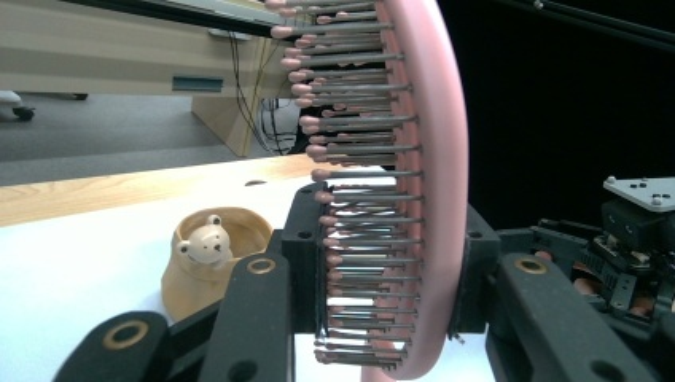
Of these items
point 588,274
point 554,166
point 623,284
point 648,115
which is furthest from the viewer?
point 554,166

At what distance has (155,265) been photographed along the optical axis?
0.324 meters

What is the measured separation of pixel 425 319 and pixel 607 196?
111.7 cm

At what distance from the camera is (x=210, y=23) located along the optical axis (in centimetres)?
102.1

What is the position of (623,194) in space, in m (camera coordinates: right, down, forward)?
(0.228, 0.003, 0.274)

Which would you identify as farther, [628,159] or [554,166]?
[554,166]

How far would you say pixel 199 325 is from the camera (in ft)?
0.227

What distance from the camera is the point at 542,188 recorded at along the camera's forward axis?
1.054 metres

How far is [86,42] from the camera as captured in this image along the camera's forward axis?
1.133m

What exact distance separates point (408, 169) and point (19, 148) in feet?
5.870

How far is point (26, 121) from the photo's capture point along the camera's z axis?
4.898 feet

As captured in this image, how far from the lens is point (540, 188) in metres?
1.059

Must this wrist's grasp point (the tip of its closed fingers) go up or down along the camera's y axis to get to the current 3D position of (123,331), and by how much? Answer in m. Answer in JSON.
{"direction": "down", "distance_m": 0.016}

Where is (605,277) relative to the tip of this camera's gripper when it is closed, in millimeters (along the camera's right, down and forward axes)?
(205, 62, 161)

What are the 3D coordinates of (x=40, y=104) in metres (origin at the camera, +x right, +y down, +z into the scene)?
(-1.431, -0.419, 1.648)

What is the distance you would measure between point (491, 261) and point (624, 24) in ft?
3.716

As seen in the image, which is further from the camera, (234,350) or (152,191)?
(152,191)

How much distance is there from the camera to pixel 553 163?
102.6 cm

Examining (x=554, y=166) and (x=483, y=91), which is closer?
(x=554, y=166)

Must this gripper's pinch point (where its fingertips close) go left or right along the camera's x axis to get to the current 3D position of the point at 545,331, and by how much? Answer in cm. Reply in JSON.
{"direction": "right", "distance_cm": 2.4}

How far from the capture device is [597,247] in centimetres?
29.4

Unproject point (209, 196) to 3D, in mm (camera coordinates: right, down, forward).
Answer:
(-164, 7, 440)

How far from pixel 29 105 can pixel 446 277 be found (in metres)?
2.168

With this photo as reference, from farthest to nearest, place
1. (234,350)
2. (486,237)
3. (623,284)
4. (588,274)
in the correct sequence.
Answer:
(588,274), (623,284), (486,237), (234,350)

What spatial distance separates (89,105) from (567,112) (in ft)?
6.952

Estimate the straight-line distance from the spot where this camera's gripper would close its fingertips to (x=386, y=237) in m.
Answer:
0.029

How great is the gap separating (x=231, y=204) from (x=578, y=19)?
3.428 feet
